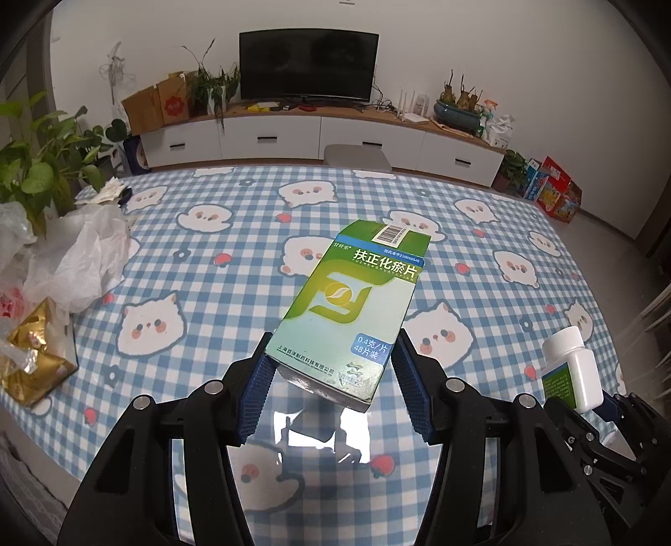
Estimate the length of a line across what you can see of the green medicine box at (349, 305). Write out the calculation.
Real span ≈ 4.6 cm
Opposite edges: (302, 287), (400, 326)
Apparent span = √((400 − 302)² + (326 − 287)²) = 105 px
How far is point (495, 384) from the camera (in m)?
0.24
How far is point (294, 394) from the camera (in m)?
0.23
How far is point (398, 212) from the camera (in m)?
0.42
